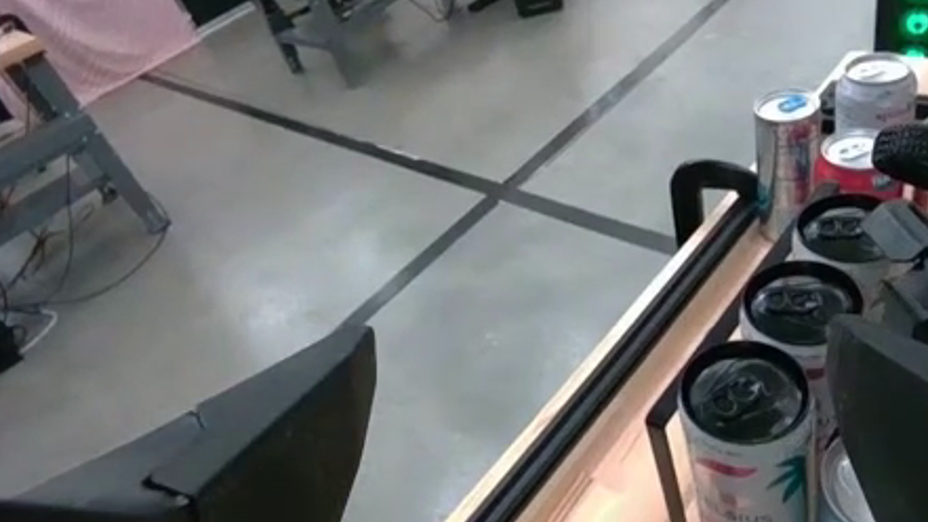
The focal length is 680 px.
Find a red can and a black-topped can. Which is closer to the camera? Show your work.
Red can: at (844, 167), depth: about 50.4 cm
Black-topped can: at (830, 241), depth: about 35.2 cm
Comparison: 35.2 < 50.4
Closer: black-topped can
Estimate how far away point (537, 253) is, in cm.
208.3
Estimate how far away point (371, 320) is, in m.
2.024
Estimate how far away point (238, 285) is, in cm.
233.0
